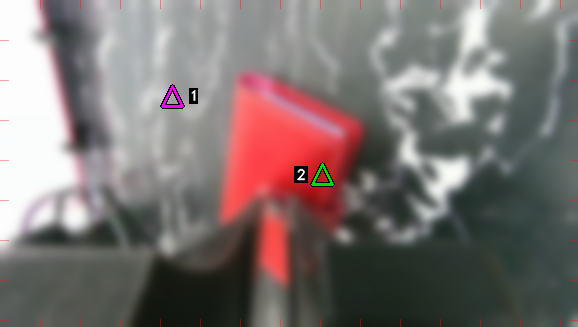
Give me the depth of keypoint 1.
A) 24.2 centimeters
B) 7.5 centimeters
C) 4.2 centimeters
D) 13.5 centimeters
A) 24.2 centimeters
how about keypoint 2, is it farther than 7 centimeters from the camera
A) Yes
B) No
A) Yes
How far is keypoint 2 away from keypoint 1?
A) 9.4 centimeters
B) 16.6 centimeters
B) 16.6 centimeters
